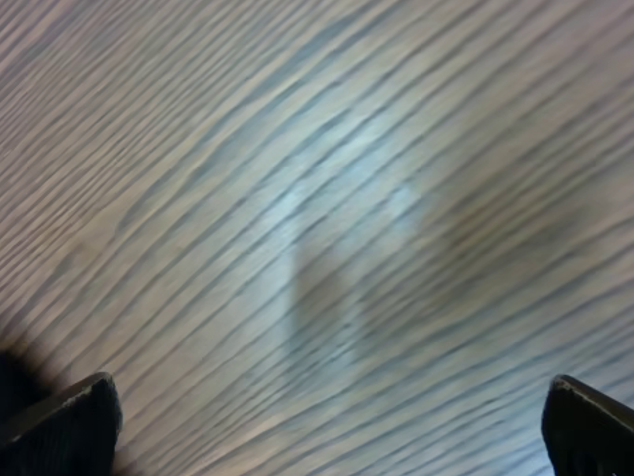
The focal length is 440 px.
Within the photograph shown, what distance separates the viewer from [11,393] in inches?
8.25

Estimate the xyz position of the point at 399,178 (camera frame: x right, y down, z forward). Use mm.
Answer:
(34, -24, 180)

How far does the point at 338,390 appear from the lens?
0.195 meters

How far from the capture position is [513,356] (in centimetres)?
17.9

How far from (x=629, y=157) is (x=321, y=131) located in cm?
11.9

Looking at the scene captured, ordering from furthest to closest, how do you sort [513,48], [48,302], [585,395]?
[48,302] > [513,48] > [585,395]

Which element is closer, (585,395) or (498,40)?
(585,395)

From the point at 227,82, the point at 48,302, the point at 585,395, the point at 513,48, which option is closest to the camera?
the point at 585,395

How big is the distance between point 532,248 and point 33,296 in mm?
232

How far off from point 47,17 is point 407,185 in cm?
18.1

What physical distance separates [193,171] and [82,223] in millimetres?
62

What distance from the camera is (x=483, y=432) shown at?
0.185 m

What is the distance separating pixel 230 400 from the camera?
20.6 centimetres

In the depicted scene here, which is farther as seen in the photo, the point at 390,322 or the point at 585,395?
the point at 390,322

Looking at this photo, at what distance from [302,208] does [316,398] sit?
8.5 cm

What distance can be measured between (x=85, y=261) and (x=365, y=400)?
0.479ft

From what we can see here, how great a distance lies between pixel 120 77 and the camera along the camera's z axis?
0.200m

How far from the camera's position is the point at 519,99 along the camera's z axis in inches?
6.61

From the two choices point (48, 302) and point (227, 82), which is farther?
point (48, 302)

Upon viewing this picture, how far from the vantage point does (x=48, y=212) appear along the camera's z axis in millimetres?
215

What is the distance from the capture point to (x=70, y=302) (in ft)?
0.716

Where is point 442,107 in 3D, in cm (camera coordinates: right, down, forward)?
(5.0, -5.2, 17.4)

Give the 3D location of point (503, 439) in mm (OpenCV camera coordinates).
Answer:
(78, 85, 183)
